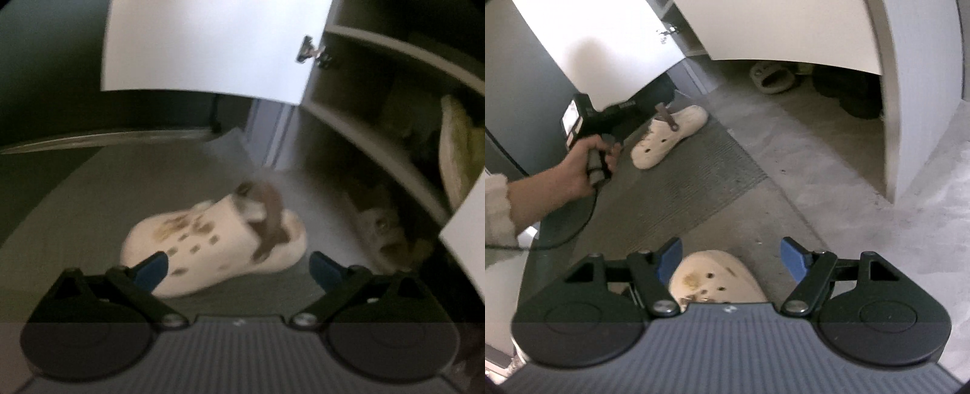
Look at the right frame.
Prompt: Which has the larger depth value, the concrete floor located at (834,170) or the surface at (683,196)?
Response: the surface at (683,196)

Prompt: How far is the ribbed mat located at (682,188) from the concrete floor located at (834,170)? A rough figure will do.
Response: 28 centimetres

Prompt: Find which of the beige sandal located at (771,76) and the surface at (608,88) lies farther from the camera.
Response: the surface at (608,88)

